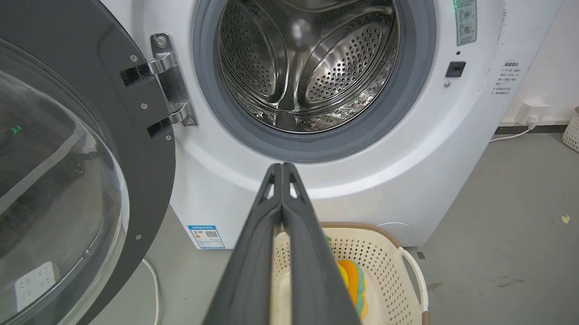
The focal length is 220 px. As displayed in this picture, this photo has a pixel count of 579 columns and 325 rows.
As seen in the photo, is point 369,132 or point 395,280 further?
point 395,280

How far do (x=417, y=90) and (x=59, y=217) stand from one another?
0.517 m

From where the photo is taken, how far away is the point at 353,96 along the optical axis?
415mm

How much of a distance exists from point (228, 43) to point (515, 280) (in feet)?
2.765

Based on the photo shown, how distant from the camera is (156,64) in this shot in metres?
0.289

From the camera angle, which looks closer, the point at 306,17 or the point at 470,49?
the point at 470,49

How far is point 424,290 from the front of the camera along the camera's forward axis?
1.206 ft

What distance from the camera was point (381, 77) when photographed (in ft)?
1.243

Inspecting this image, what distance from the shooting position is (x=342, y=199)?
1.501 feet

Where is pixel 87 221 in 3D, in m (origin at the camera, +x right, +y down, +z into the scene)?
(-0.257, 0.082, 0.281)

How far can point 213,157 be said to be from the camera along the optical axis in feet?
1.393

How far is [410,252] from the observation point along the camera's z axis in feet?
1.948

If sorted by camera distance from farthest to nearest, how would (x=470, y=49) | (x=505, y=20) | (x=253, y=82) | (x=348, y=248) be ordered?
(x=348, y=248) > (x=253, y=82) > (x=470, y=49) > (x=505, y=20)

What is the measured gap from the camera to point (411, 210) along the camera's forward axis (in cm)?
47.4

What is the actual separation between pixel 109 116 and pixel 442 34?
1.407 feet

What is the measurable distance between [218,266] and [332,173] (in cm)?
41.0

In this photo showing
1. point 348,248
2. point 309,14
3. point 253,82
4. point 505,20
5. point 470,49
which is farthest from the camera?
point 348,248

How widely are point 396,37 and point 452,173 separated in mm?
268

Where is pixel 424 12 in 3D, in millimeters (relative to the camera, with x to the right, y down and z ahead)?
(172, -181, 265)

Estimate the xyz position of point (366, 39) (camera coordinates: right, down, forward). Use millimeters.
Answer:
(131, -195, 355)

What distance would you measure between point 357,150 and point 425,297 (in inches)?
10.77

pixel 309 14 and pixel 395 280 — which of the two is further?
pixel 395 280

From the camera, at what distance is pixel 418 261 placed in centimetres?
57.3
